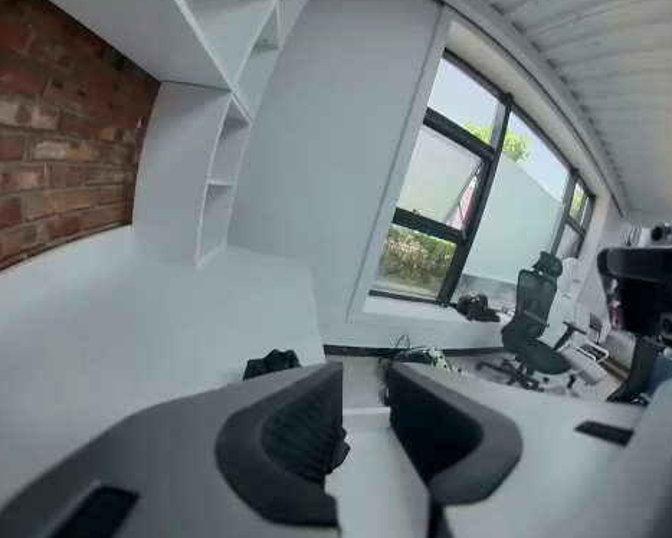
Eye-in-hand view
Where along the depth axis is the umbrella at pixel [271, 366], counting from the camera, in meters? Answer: 0.258 m
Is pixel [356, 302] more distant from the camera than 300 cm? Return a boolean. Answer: false
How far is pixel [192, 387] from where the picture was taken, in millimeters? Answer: 241 mm
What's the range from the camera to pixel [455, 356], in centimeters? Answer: 175.7 cm
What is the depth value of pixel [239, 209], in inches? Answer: 42.3 in
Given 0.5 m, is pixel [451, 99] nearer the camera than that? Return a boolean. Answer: false
